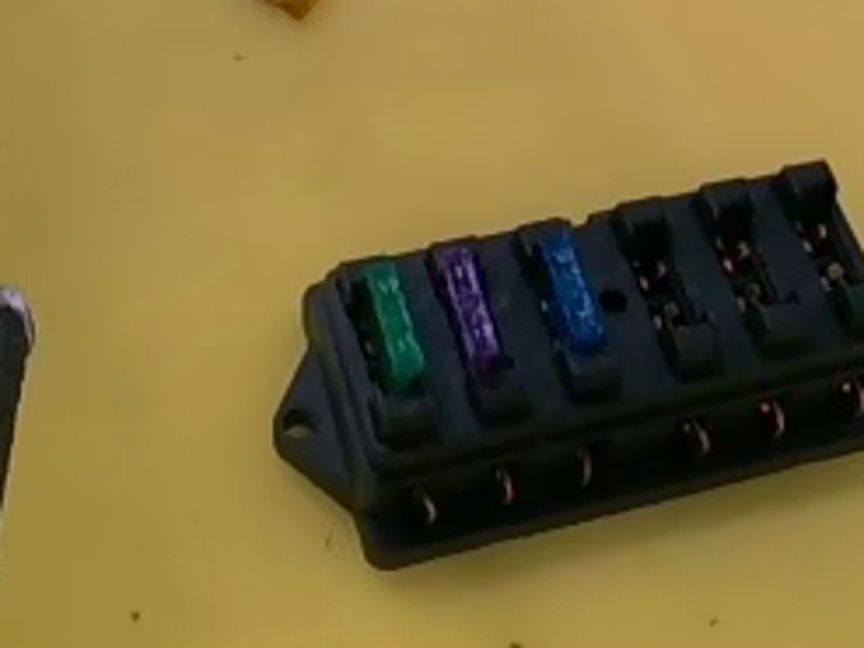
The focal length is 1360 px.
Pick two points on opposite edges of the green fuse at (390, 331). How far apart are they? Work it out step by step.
Physical span ≈ 2.2 cm
Endpoints: (371, 267), (408, 392)
Span in the image = √((408 − 371)² + (392 − 267)²) = 130 px
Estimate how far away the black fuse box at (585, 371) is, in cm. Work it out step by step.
Physical span ≈ 4.8 cm
Endpoints: (548, 221), (620, 510)
Span in the image = √((620 − 548)² + (510 − 221)²) = 298 px
Depth = focal length × physical span / span in the image = 1360 × 4.8 / 298 = 21.9 cm
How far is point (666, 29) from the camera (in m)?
0.289
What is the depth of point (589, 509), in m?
0.221
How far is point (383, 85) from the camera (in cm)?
27.8
